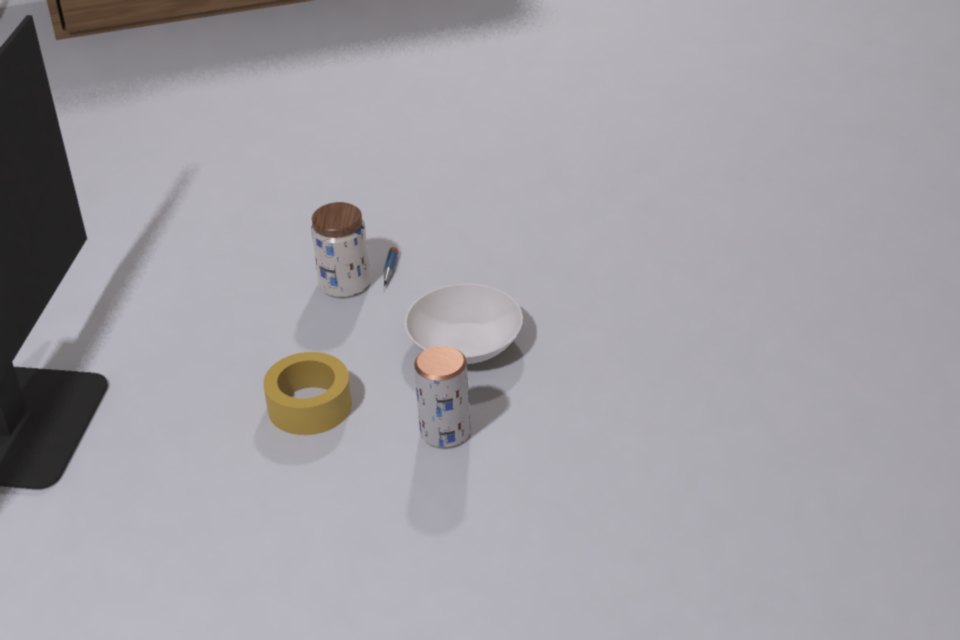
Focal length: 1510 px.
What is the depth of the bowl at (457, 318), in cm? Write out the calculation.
Actual size ≈ 15.4 cm
Edges: (411, 305), (516, 335)
Size in the image = √((516 − 411)² + (335 − 305)²) = 109 px
Distance = focal length × actual size ÷ size in the image = 1510 × 15.4 ÷ 109 = 213.3 cm
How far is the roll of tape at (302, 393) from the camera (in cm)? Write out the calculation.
Actual size ≈ 11.0 cm
Edges: (265, 398), (349, 388)
Size in the image = √((349 − 265)² + (398 − 388)²) = 85 px
Distance = focal length × actual size ÷ size in the image = 1510 × 11.0 ÷ 85 = 195.4 cm
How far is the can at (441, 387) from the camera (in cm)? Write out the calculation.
Actual size ≈ 13.4 cm
Edges: (439, 346), (446, 447)
Size in the image = √((446 − 439)² + (447 − 346)²) = 101 px
Distance = focal length × actual size ÷ size in the image = 1510 × 13.4 ÷ 101 = 200.3 cm
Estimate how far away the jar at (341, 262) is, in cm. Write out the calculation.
Actual size ≈ 13.7 cm
Edges: (335, 202), (345, 296)
Size in the image = √((345 − 335)² + (296 − 202)²) = 95 px
Distance = focal length × actual size ÷ size in the image = 1510 × 13.7 ÷ 95 = 217.8 cm
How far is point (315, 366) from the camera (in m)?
2.018
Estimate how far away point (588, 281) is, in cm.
220.3
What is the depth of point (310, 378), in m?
2.033
